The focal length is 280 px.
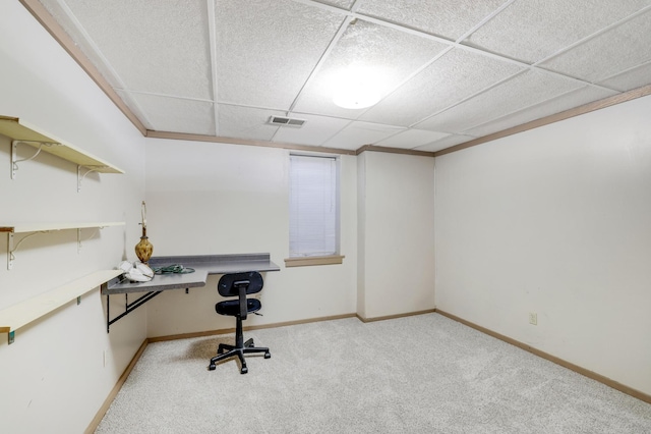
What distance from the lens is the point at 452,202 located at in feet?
12.7

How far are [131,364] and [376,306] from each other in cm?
278

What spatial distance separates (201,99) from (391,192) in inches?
103

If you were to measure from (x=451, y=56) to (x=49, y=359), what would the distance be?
2.72m

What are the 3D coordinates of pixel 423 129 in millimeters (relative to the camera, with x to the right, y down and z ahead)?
(1088, -964, 3105)

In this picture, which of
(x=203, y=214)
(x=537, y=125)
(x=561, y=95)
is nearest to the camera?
(x=561, y=95)

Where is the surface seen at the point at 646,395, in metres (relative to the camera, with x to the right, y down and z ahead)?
(2.38, 1.33, 2.08)

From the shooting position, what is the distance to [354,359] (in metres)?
2.77

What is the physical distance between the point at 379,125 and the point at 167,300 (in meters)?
3.08

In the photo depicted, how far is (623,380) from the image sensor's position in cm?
222

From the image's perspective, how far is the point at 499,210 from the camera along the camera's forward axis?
3.21m

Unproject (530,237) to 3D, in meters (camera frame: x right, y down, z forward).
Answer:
(2.12, 0.22, 2.89)

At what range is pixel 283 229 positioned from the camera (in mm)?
3686

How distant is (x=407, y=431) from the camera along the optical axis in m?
1.82

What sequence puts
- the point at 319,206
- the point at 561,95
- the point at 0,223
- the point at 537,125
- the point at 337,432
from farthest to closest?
the point at 319,206, the point at 537,125, the point at 561,95, the point at 337,432, the point at 0,223

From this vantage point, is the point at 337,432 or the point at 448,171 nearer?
the point at 337,432

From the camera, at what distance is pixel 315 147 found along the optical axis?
3811 millimetres

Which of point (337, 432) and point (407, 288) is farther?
point (407, 288)

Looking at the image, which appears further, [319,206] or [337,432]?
[319,206]

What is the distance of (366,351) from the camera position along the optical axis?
9.57 ft

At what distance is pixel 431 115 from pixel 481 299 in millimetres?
2292

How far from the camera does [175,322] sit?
324 cm

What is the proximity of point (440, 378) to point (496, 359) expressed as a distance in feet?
2.51
